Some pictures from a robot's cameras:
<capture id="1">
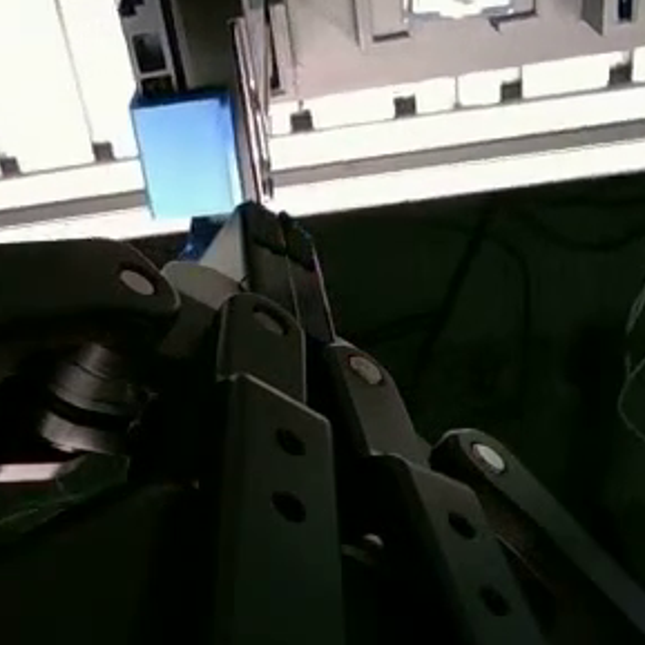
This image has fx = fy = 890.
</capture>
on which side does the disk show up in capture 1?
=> Left.
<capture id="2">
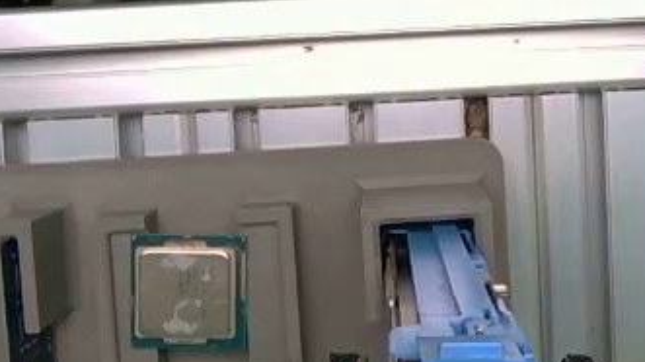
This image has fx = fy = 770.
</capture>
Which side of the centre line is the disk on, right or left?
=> Right.
